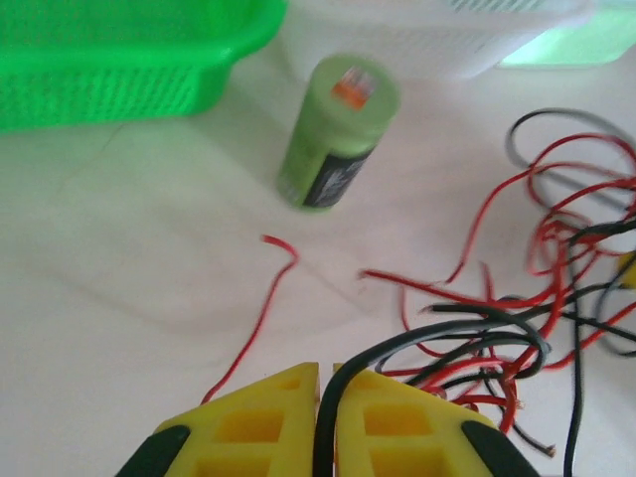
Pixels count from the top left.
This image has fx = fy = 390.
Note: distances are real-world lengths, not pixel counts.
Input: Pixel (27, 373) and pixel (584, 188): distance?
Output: 46 cm.
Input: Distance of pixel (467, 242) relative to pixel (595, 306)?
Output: 13 cm.
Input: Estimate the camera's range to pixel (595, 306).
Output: 33 cm.
